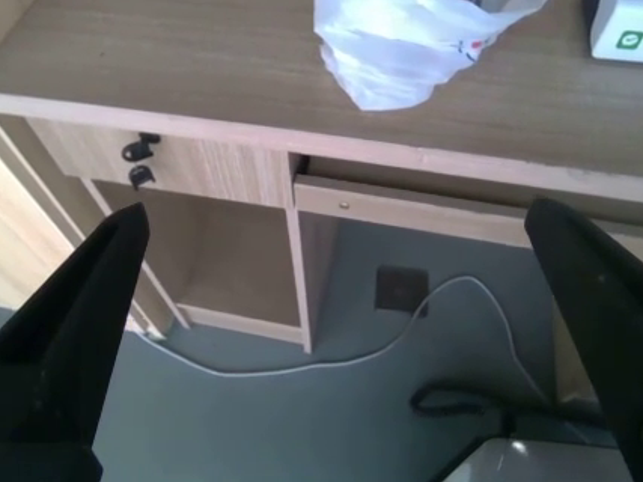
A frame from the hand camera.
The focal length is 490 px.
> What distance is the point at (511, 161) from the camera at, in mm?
428 mm.
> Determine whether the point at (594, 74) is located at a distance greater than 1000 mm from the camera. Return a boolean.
False
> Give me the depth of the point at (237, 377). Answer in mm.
1052 mm.
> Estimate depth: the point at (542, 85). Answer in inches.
18.5 in.
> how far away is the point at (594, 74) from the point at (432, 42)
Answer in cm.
18.2 cm.
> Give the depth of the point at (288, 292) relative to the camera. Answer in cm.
101.4 cm.
